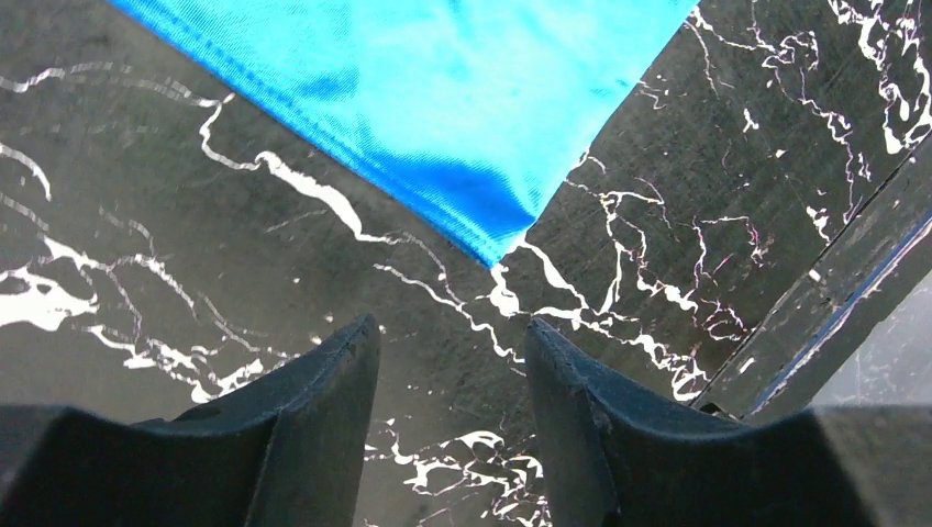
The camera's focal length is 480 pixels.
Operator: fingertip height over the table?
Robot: 6.7cm
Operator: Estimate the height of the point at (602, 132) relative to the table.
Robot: 0.0cm
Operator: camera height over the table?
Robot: 18.8cm
